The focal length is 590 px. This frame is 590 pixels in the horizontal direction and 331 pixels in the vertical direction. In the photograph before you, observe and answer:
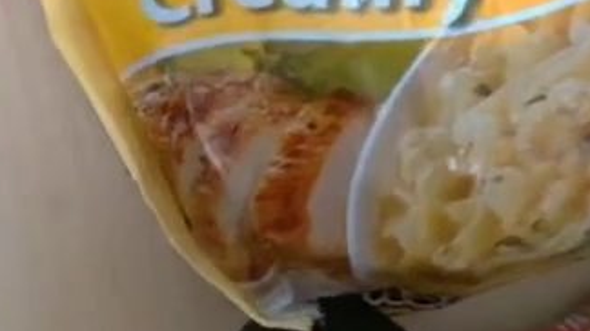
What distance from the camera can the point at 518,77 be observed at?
3.23 inches

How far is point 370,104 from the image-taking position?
0.081 meters

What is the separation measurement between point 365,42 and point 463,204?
0.086 feet

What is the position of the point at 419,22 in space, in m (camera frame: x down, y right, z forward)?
(-0.019, 0.016, 0.081)

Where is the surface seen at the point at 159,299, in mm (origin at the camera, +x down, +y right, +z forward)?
(24, -24, 102)

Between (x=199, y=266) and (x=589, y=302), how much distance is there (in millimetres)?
62

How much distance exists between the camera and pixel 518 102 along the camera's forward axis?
82 mm

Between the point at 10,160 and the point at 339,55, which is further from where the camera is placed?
the point at 10,160

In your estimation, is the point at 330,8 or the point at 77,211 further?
the point at 77,211

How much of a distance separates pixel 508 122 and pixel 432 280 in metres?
0.025

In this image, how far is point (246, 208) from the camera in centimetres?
8.3

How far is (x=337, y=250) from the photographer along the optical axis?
84 millimetres

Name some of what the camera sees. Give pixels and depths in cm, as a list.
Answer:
- yellow Creamy Chicken noodle packet (427,91): 8.2 cm

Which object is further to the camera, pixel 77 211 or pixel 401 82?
pixel 77 211

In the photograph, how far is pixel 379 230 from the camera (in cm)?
8.4

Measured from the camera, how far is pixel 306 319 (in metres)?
0.089

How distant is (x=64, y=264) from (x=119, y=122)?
33mm

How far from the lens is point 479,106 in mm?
82
